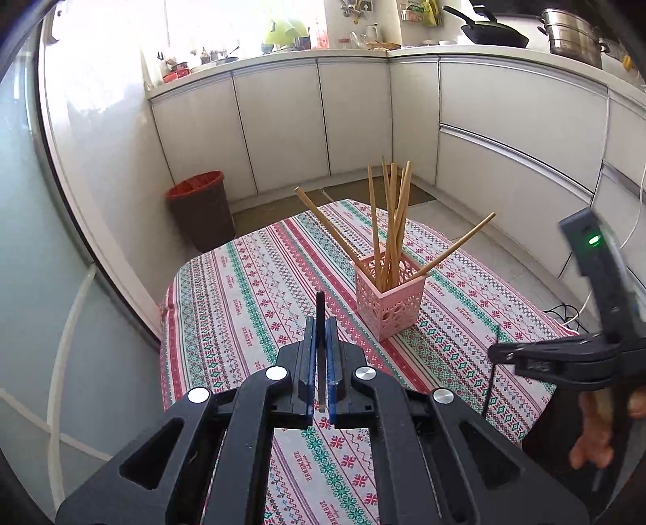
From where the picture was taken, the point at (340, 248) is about 51 centimetres away.
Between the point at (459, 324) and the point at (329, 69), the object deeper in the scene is the point at (329, 69).
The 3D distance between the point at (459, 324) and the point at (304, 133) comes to 112 centimetres.
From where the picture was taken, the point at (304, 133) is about 111 centimetres away.
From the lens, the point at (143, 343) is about 35 centimetres away.
